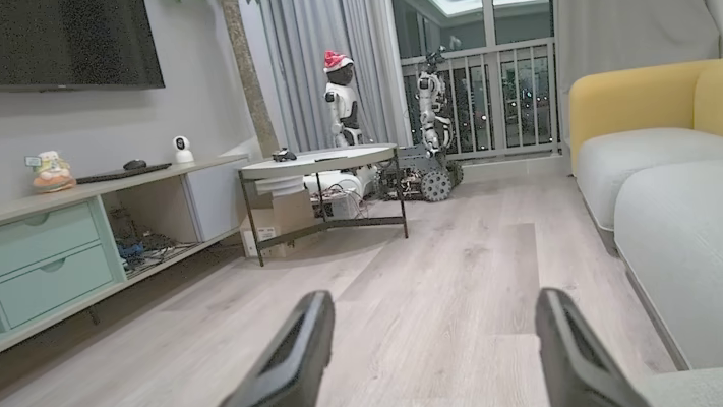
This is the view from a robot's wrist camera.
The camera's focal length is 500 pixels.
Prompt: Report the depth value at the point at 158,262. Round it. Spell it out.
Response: Two hundred eleven centimetres

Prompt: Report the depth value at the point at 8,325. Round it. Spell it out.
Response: One hundred fifty-five centimetres

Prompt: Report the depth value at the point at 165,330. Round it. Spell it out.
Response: One hundred eighty-five centimetres

